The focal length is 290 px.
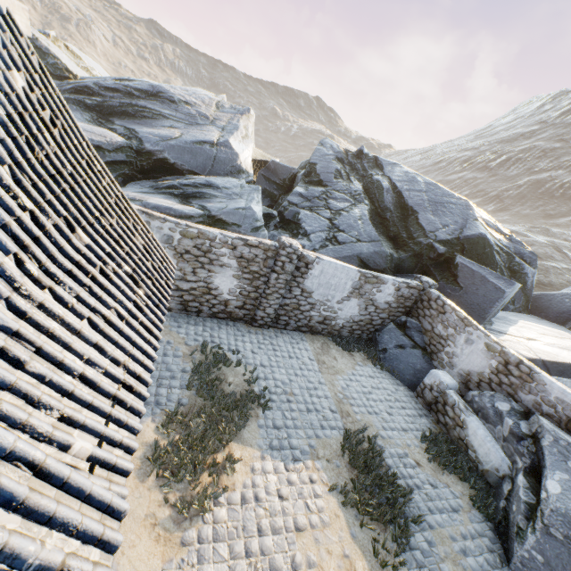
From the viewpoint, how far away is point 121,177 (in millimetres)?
14484

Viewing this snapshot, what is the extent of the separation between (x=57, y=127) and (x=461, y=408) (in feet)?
36.2

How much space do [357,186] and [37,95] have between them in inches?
574

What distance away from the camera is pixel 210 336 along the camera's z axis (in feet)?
28.7

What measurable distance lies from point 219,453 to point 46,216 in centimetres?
513

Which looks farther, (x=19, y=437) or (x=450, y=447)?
(x=450, y=447)

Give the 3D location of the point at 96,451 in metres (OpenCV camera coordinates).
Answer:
(-1.44, 1.27, 2.19)

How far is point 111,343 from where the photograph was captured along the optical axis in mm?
2953

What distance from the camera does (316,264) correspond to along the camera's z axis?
9.46 m

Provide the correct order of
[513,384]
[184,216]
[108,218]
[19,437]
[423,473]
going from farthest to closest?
[184,216] → [513,384] → [423,473] → [108,218] → [19,437]

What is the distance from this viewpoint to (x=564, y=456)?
6289mm

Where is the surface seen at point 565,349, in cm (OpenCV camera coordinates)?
(1048, 239, 1070)

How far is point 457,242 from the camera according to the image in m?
13.4

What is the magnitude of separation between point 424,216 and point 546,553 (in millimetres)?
12412

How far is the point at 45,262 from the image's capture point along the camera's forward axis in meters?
2.61

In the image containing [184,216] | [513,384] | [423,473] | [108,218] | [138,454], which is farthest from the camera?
[184,216]

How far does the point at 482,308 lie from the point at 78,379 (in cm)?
1363

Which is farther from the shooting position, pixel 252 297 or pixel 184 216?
pixel 184 216

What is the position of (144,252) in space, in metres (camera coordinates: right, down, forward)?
(-2.20, -0.51, 4.47)

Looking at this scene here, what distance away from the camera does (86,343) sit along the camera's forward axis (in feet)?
8.71

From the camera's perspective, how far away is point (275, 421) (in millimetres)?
6914

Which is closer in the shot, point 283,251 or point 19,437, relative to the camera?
point 19,437

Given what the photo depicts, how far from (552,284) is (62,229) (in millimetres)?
34500
